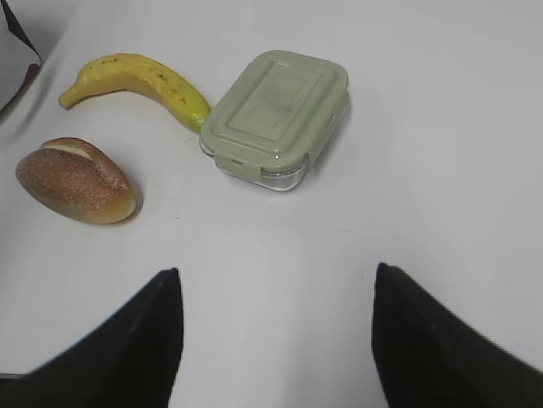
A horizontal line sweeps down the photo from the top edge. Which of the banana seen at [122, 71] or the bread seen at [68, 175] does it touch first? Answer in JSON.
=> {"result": "the banana"}
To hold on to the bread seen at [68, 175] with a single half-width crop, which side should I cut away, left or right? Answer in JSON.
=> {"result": "right"}
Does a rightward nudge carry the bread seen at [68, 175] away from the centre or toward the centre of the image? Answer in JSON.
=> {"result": "toward the centre"}
